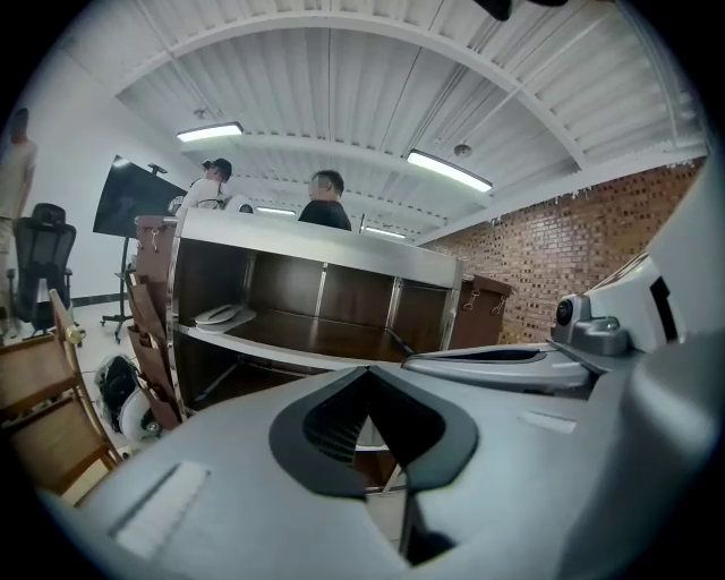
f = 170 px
Query: Estimate, in the real 3D scene, the distance from the slipper at column 221, row 315 to point column 352, row 253. Use a full sentence.
Result: The segment joining the slipper at column 221, row 315 and point column 352, row 253 has a length of 0.4 m.
Query: Would point column 402, row 203 be farther from the viewpoint than the slipper at column 221, row 315?
Result: yes
Query: Looking at this photo, what's the depth of point column 370, row 206? Use a full sentence.
Result: The camera sees point column 370, row 206 at a depth of 4.0 m.
Query: Quick one: depth of point column 467, row 320? Tell me briefly.
Result: The scene depth at point column 467, row 320 is 0.4 m.
Query: How far away does point column 248, row 186 sit from the point where this was shot? Tell me briefly.
Result: The depth of point column 248, row 186 is 3.5 m.
Query: what depth is point column 352, row 253 at
Use a full sentence.
Result: The picture puts point column 352, row 253 at a depth of 0.4 m.
Query: Tell which is farther away: point column 389, row 222 or point column 332, row 182. Use a full sentence.
Result: Of the two, point column 389, row 222 and point column 332, row 182, the farther is point column 389, row 222.
